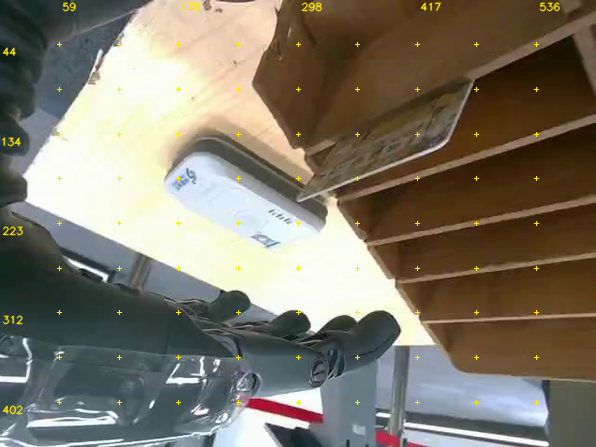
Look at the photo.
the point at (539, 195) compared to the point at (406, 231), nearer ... the point at (539, 195)
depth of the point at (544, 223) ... 0.156 metres
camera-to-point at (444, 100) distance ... 0.121 metres
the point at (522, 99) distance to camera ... 0.132 metres
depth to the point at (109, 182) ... 0.398 metres
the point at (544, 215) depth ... 0.158 metres
